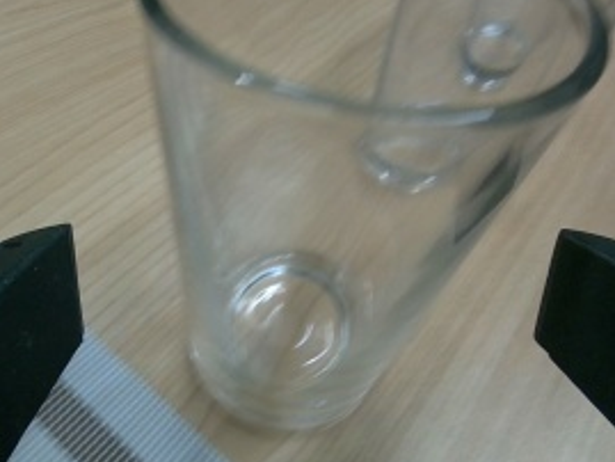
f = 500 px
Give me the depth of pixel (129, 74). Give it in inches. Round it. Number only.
9

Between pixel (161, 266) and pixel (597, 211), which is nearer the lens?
pixel (161, 266)

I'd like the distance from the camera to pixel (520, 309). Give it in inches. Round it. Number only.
7

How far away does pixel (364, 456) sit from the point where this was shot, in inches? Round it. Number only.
5

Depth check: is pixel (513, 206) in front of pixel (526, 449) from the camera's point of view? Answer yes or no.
no

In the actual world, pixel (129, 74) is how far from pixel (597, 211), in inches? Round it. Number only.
8

